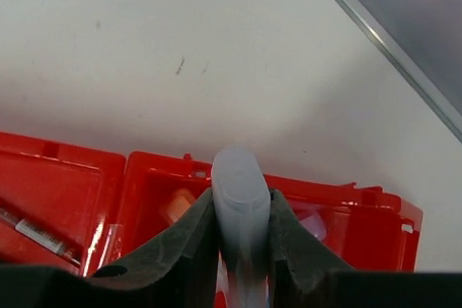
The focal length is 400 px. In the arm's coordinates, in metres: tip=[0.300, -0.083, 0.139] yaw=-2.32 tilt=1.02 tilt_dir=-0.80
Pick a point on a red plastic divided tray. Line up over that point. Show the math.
Red plastic divided tray: pixel (104, 208)
Where the gripper would land: (243, 200)
Gap right in the image ≈ -0.065 m
Gap up in the image ≈ -0.003 m
Image right, in the arm's axes = (cos(yaw), sin(yaw)) = (cos(-2.32), sin(-2.32)) = (-0.681, -0.732)
Image up, in the arm's axes = (-sin(yaw), cos(yaw)) = (0.732, -0.681)
Move = gap right · image right + gap up · image up = -0.065 · (-0.681, -0.732) + (-0.003) · (0.732, -0.681) = (0.042, 0.050) m
Target = tip + move = (0.300, -0.083) + (0.042, 0.050) = (0.342, -0.033) m
Length of the move = √(0.042² + 0.050²) = 0.065 m
Lined up already (within 0.02 m)? 0.065 ≥ 0.02, so no
